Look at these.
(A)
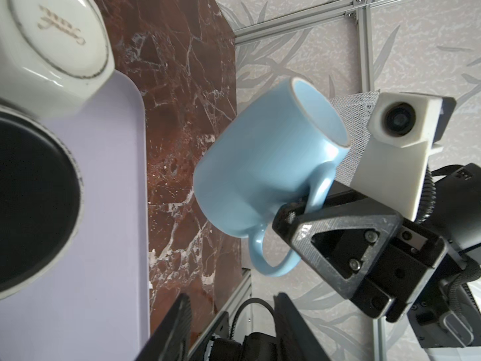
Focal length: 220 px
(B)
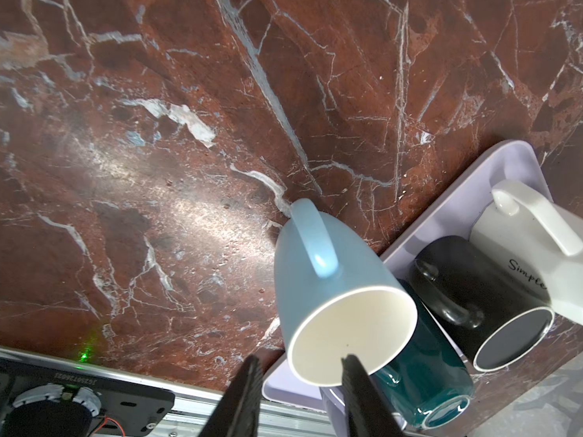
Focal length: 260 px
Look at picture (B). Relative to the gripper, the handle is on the right.
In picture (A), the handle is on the right.
